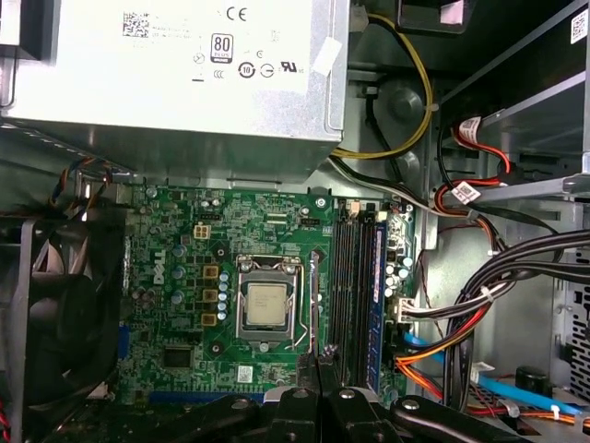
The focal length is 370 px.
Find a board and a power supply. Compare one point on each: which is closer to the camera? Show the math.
Board: at (277, 212), depth ≈ 28.9 cm
Power supply: at (185, 83), depth ≈ 14.5 cm
Comparison: 14.5 < 28.9
Closer: power supply
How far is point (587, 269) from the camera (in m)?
0.211
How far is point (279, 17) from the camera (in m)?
0.148
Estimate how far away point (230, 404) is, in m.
0.106
